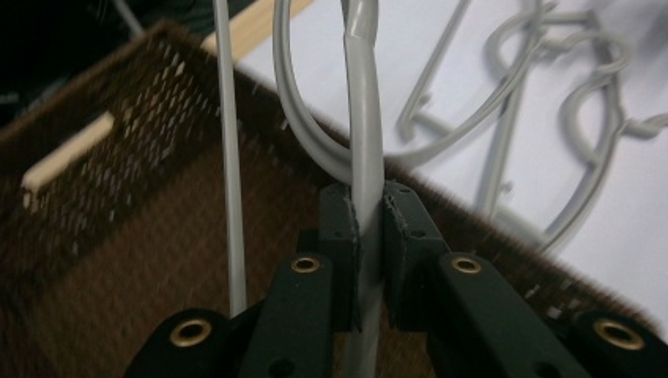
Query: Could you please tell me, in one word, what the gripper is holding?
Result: Hanger
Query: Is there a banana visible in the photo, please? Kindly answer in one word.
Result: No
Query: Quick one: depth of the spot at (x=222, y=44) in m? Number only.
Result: 0.174
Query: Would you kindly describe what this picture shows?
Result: A black gripper holds a grey plastic item above a brown woven container, with more grey plastic pieces lying on a white surface nearby.
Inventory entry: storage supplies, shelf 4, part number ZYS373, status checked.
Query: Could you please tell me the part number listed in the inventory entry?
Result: The part number is ZYS373.
